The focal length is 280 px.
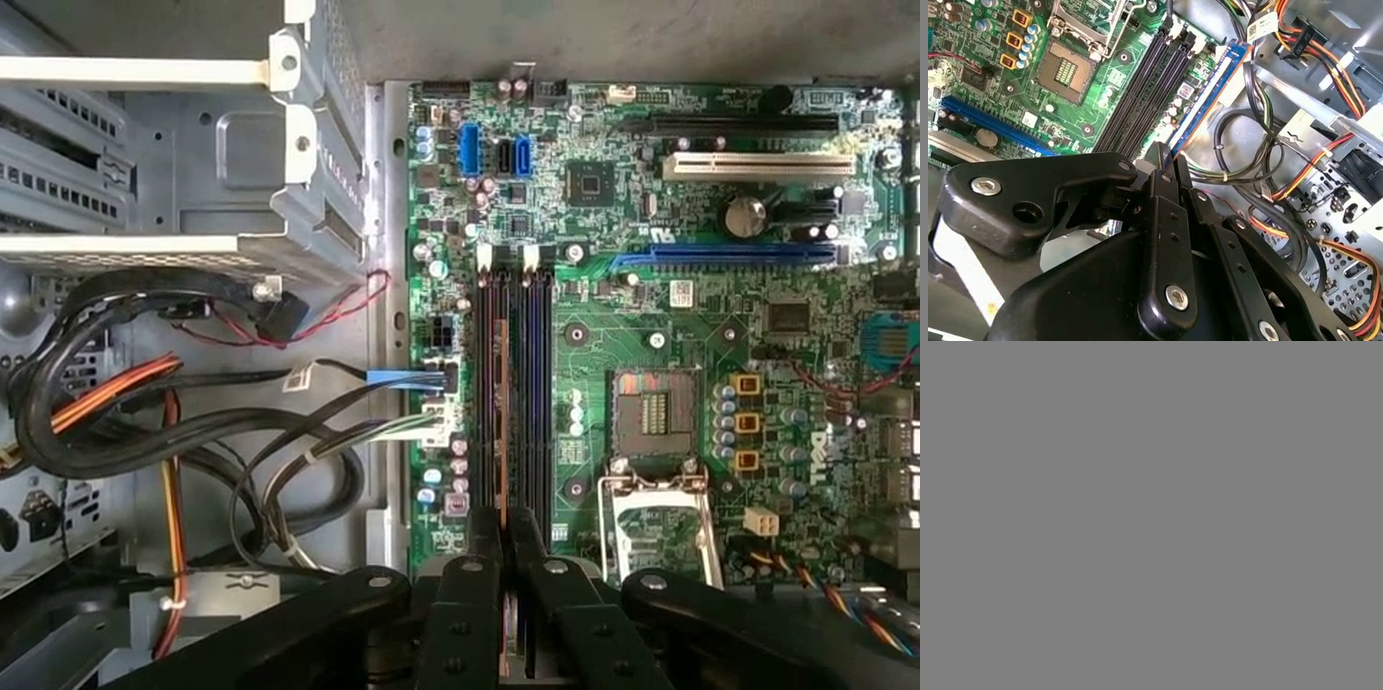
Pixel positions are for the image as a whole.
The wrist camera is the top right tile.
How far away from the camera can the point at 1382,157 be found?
0.742ft

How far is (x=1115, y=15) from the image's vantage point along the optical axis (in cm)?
20.2

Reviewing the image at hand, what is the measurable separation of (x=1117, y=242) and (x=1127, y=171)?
0.040 meters

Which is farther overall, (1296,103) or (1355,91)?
(1355,91)

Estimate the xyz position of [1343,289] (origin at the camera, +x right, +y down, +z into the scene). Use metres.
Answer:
(0.149, 0.095, 0.220)

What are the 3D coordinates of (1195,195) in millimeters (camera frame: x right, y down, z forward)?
(18, 12, 127)

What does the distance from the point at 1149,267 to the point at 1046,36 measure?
0.736 ft

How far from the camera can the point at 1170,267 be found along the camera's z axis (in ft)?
0.227

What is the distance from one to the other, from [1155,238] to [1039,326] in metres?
0.036

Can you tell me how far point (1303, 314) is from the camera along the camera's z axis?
0.258ft

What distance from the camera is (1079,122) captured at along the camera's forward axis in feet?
0.866

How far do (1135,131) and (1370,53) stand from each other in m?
0.187

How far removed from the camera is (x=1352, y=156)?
23.6 cm

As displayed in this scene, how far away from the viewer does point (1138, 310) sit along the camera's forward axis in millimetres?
62

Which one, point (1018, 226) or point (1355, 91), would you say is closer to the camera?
point (1018, 226)

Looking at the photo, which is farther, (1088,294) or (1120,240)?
(1120,240)

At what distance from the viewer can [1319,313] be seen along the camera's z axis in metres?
0.082

